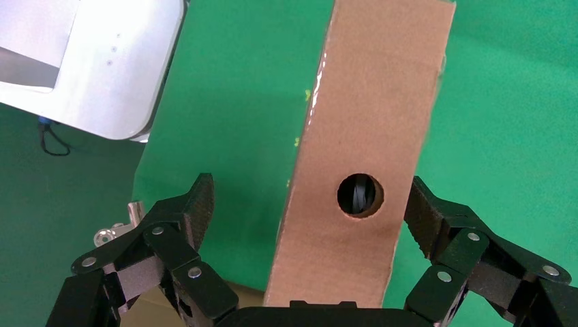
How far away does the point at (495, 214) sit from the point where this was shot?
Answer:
I'd estimate 32 cm.
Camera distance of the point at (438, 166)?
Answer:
33 cm, roughly.
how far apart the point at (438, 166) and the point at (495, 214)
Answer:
Roughly 8 cm in a straight line.
